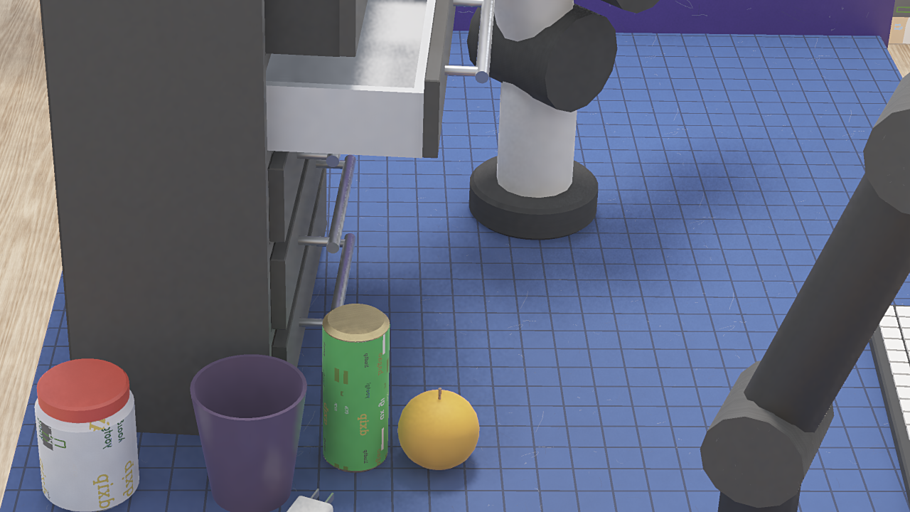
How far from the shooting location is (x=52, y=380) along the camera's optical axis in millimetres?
1517

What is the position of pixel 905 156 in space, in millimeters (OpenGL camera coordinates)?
(270, 59, -1176)

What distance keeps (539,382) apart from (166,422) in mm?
326

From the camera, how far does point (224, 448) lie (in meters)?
1.50

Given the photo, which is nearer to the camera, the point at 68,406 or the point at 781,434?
the point at 781,434

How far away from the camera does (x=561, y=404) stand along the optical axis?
1688mm

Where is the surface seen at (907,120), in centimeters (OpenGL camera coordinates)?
(26.9, 8.0, -116.5)

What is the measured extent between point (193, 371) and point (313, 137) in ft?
0.76

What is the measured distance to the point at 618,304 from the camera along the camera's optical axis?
183.1 centimetres

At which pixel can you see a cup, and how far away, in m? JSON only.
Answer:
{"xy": [249, 445], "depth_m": 1.498}

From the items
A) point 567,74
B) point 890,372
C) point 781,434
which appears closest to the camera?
point 781,434

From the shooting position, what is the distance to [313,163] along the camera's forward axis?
175.4cm

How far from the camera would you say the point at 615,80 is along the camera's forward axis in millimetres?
2247

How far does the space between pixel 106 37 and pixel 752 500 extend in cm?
57.7

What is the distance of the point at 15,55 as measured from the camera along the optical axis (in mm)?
3805

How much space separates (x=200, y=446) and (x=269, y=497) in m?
0.11

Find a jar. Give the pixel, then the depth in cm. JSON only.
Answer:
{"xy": [87, 435], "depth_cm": 149.6}

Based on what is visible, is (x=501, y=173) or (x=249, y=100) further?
(x=501, y=173)

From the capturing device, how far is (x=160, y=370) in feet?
5.25
